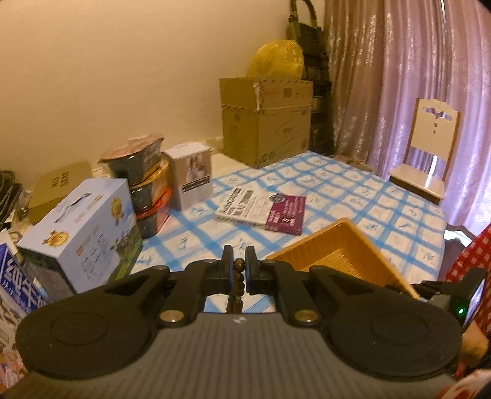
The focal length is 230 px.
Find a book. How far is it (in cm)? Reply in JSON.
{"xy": [278, 212], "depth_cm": 68.1}
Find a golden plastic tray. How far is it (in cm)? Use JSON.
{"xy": [340, 247], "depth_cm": 48.6}
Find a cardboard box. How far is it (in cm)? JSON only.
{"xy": [264, 114], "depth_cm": 92.2}
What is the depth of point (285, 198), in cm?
74.9
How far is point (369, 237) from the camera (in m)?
0.59
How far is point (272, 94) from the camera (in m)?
0.91
